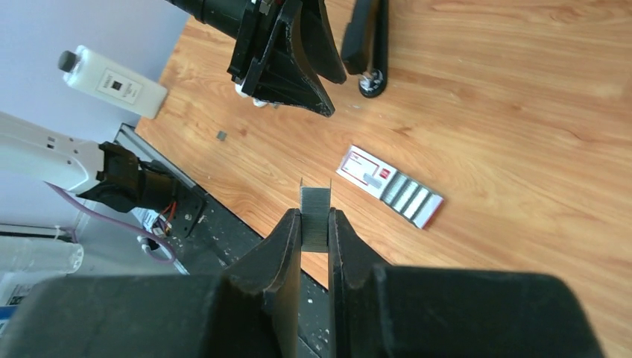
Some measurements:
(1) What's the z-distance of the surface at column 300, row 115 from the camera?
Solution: 45.7 centimeters
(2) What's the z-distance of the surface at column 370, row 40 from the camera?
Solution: 36.8 centimeters
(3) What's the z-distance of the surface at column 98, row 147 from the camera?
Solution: 45.6 centimeters
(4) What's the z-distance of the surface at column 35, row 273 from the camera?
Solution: 64.2 centimeters
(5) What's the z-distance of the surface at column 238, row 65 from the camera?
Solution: 26.2 centimeters
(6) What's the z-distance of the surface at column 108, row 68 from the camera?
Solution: 58.3 centimeters
